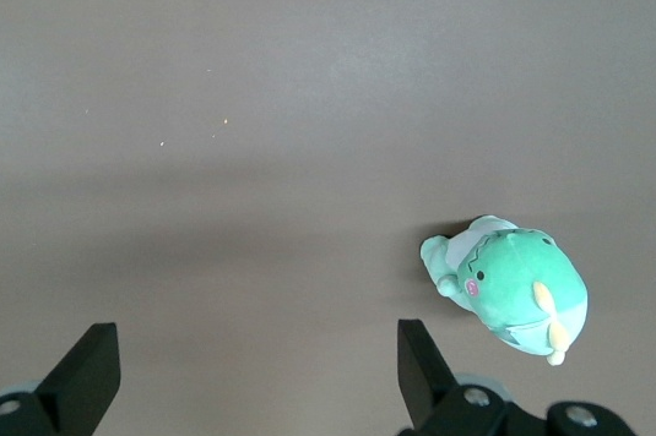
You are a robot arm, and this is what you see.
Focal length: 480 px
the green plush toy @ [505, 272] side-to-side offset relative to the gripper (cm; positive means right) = 20.3
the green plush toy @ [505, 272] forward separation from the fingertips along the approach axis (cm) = 24.2
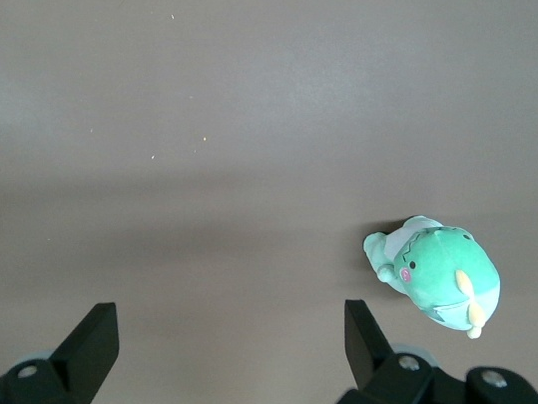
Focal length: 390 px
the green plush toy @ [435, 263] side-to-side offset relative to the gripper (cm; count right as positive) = 20.5
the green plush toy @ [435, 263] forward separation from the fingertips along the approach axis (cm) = 24.0
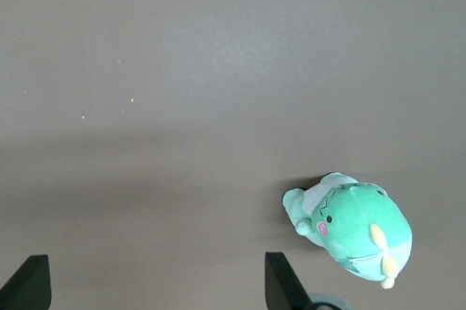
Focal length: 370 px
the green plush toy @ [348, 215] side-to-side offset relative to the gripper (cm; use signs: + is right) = 20.2
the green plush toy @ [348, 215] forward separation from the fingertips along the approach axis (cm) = 24.2
